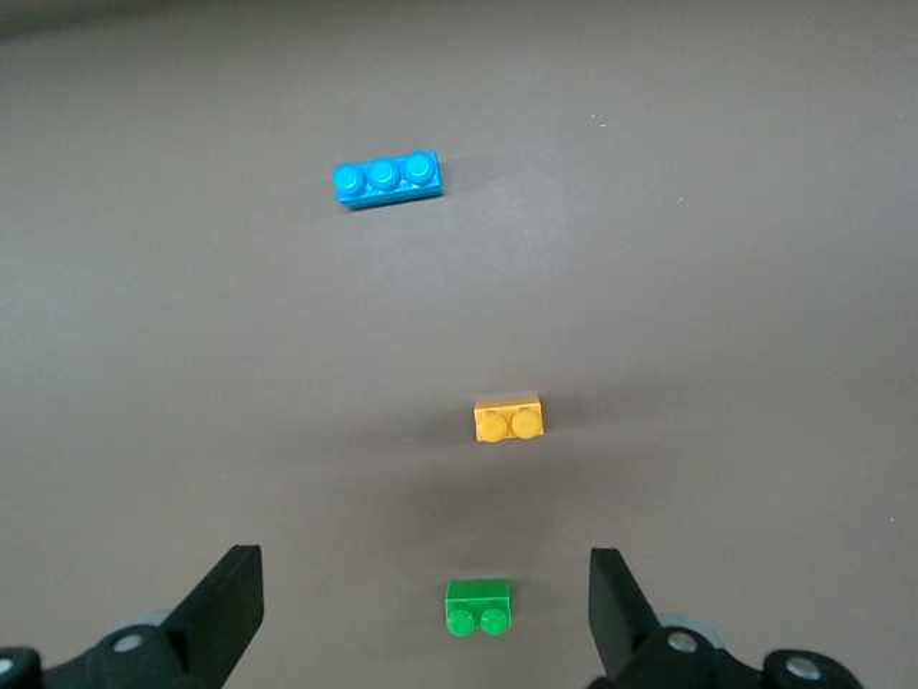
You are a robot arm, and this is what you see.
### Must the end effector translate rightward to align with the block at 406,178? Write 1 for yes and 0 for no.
0

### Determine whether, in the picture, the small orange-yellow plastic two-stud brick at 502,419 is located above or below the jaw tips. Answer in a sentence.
The small orange-yellow plastic two-stud brick at 502,419 appears above the jaw tips in the picture.

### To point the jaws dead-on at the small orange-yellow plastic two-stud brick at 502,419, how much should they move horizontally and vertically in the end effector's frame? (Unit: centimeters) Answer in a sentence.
The sideways and vertical offset from the gripper's axis to the small orange-yellow plastic two-stud brick at 502,419 is 4.5 cm to the right and 3.1 cm down.

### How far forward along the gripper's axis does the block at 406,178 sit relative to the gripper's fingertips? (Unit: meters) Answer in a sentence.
Depth-wise, along the approach, the block at 406,178 lies in front of the fingers by 0.352 m.

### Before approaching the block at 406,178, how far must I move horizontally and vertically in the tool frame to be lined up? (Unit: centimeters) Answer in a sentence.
In the gripper frame, pointing the fingers straight at the block at 406,178 calls for a shift of 4.1 cm to the left and 18.7 cm up.

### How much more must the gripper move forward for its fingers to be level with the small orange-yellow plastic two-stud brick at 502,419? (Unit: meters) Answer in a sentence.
Moving straight along its axis, the tool tip reaches the level of the small orange-yellow plastic two-stud brick at 502,419 after 0.341 m.

